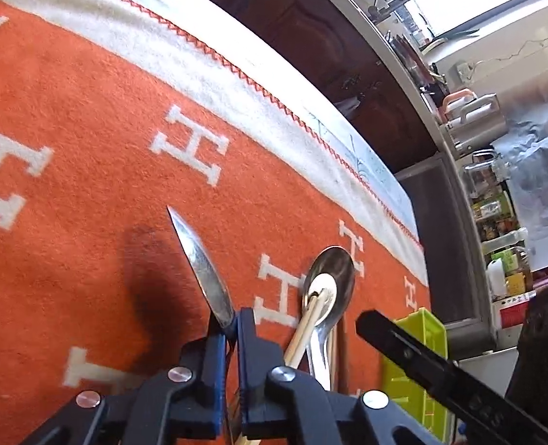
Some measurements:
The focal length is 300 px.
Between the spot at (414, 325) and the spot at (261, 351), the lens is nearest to the spot at (261, 351).
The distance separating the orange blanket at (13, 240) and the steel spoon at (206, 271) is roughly 7 centimetres.
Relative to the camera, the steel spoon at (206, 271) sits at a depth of 10 centimetres.
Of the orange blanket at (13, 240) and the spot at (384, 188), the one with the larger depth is the spot at (384, 188).
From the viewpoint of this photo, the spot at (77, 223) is 10 centimetres away.
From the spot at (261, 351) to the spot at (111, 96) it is 14 centimetres.
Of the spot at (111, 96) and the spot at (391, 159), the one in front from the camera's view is the spot at (111, 96).
